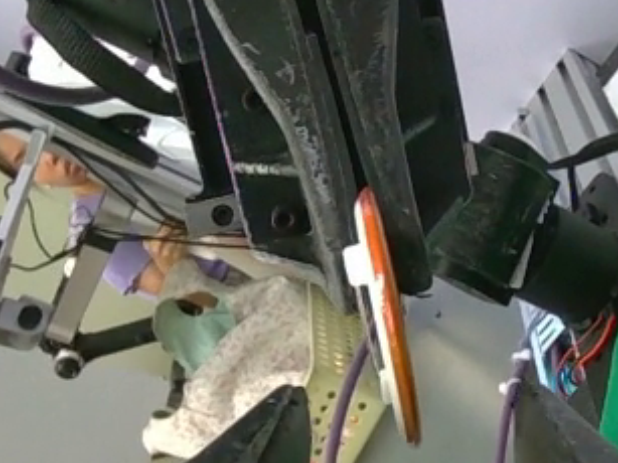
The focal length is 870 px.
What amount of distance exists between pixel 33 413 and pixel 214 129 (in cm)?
238.1

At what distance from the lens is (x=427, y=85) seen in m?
0.223

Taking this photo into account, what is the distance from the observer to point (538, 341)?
0.595 m

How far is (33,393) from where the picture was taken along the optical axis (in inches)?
97.90

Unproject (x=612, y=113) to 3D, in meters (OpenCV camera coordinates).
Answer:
(0.237, -0.092, 0.662)

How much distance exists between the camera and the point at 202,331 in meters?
1.013

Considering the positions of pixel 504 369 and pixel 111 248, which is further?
pixel 111 248

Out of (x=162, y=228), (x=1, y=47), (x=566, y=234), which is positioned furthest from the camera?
(x=162, y=228)

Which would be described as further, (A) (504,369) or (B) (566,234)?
(A) (504,369)

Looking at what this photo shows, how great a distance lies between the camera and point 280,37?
0.188 metres

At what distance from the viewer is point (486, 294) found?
491 mm

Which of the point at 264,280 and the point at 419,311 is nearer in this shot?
the point at 419,311

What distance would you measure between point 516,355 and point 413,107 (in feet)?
1.390

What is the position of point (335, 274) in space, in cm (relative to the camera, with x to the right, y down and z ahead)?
(0.5, 0.8, 16.4)

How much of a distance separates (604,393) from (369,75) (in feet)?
1.207

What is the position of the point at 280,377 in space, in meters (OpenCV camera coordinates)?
(-0.026, 0.148, 0.883)

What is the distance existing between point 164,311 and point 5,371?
64.70 inches

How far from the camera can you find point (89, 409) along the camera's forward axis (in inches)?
99.03

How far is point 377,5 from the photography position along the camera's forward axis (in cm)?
19.0

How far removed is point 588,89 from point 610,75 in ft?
0.102

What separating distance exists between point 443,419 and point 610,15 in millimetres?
385

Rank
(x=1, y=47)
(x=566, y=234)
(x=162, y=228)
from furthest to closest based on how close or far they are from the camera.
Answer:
(x=162, y=228), (x=1, y=47), (x=566, y=234)

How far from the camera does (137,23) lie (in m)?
0.301
